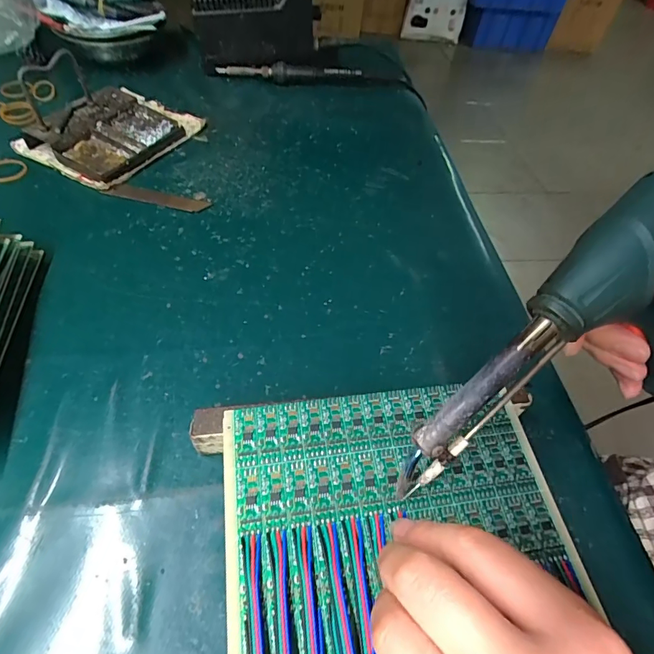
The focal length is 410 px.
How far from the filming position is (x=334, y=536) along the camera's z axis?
197 mm

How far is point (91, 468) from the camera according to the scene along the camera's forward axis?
235 mm

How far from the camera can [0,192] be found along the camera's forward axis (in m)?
0.370

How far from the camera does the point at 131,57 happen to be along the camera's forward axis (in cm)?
51.6

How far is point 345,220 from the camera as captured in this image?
386 millimetres

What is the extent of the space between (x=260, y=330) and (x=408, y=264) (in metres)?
0.140

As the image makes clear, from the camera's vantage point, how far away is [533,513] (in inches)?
8.26

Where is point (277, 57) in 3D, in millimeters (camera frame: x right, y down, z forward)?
(-64, -347, 534)

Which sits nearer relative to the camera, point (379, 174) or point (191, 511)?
point (191, 511)

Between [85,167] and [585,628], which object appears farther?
[85,167]

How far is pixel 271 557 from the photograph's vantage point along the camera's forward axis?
0.625 ft

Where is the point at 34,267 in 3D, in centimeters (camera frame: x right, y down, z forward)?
(-22.6, -4.6, 32.0)

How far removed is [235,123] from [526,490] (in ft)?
1.503

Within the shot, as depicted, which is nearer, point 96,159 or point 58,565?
point 58,565

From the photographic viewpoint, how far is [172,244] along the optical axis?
34.8 cm

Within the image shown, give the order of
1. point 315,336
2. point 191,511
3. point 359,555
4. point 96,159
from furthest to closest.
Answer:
point 96,159 > point 315,336 > point 191,511 > point 359,555

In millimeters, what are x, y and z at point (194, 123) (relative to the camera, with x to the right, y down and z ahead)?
(-146, -225, 458)

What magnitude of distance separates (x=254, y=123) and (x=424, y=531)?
461 mm

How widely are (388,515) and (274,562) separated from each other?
0.191 ft

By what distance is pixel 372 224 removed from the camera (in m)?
0.382

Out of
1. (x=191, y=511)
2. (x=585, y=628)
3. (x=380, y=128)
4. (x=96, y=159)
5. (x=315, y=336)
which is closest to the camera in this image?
(x=585, y=628)

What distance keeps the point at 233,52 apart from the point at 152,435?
48.7 centimetres

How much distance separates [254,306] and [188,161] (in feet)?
0.675
